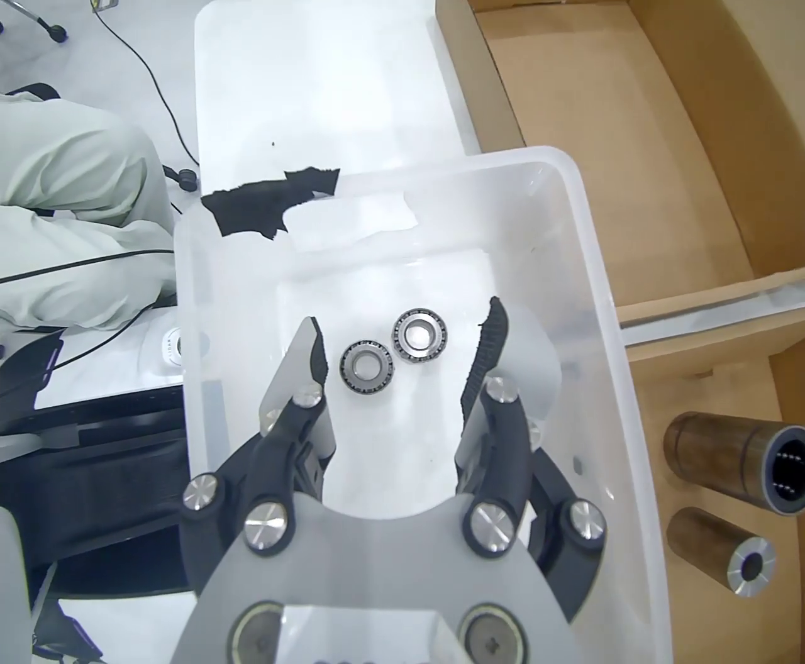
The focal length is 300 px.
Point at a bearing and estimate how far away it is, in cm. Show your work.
Location: (367, 366)
Opposite edges: (339, 367), (393, 367)
Apparent size = 393 - 339 = 54 px
Physical size ~ 3.7 cm
Depth = focal length * physical size / apparent size = 300 * 3.7 / 54 = 20.6 cm
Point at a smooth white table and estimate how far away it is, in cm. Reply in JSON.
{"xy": [314, 82], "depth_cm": 26.2}
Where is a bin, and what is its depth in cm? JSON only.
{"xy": [591, 265], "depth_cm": 13.1}
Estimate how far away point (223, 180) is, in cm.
25.0
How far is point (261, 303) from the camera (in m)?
0.231
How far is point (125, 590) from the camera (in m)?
0.397
